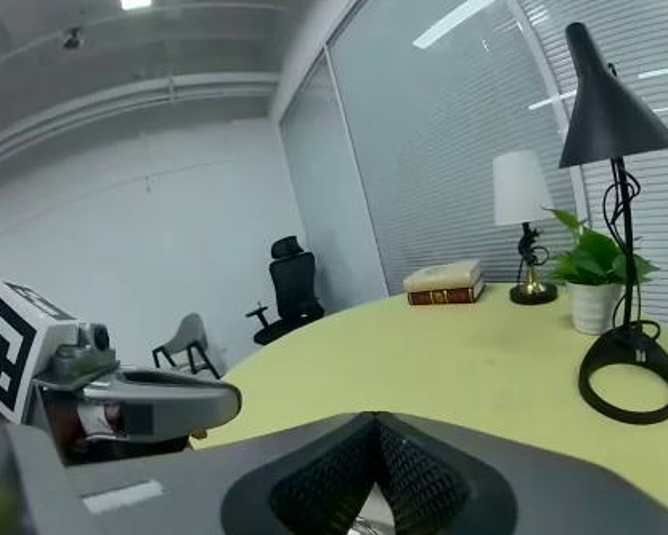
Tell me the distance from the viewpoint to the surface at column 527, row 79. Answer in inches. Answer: 20.9
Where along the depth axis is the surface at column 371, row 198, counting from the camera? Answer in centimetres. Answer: 140.3
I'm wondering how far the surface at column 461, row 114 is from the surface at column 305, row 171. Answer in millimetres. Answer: 1525
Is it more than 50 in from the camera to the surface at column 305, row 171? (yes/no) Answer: Yes
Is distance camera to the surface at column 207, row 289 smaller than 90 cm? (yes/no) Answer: No
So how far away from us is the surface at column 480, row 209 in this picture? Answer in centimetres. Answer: 82.6
